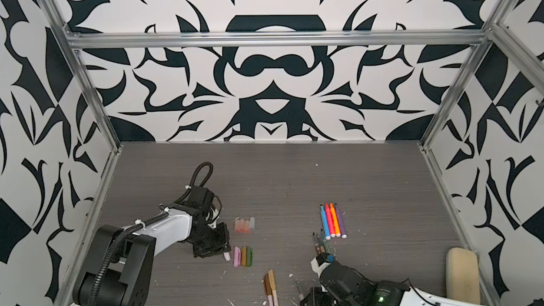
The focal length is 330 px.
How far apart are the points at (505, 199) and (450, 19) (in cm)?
52.1
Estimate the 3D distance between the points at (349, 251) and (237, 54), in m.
0.682
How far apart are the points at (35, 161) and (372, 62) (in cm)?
99.9
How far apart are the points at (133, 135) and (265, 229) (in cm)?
63.9
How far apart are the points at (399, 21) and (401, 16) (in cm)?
1.6
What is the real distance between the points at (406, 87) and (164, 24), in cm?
79.9
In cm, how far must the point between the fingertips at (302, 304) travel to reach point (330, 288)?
20.1
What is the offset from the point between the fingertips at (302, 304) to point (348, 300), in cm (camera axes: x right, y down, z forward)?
6.3, -8.1, -18.6
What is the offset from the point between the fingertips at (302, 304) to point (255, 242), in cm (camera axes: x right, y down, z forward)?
-11.6, -12.2, 15.9
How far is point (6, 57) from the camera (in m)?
0.743
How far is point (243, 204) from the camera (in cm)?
105.6
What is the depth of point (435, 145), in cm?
124.5
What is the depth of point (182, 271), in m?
0.920
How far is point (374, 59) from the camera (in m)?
1.026
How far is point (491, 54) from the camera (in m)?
0.957
